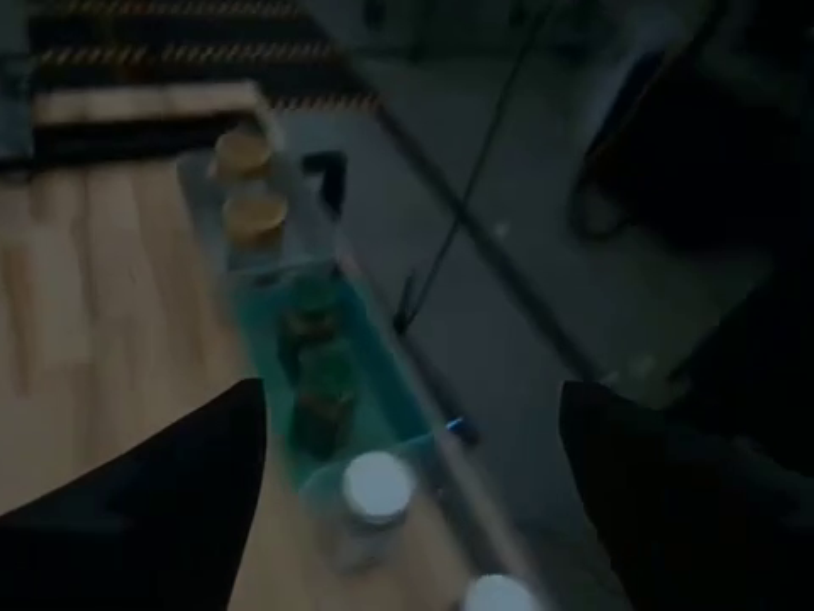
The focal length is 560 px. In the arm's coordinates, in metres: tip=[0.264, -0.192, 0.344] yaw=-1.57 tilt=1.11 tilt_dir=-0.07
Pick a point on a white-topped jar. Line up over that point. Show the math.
White-topped jar: at (375, 481)
Going straight down, the gripper lands: below the image
Error right in the image ≈ 0.030 m
Error up in the image ≈ 0.103 m
Image right, in the arm's axes = (cos(yaw), sin(yaw)) = (cos(-1.57), sin(-1.57)) = (0.001, -1.000)
Image up, in the arm's axes = (-sin(yaw), cos(yaw)) = (1.000, 0.001)
Move = error right × image right + error up × image up = 0.030 × (0.001, -1.000) + 0.103 × (1.000, 0.001) = (0.103, -0.030) m
Target = tip + move = (0.264, -0.192) + (0.103, -0.030) = (0.367, -0.222) m
Length of the move = √(0.103² + (-0.030)²) = 0.107 m
Already lined up (within 0.02 m)? 0.107 ≥ 0.02, so no
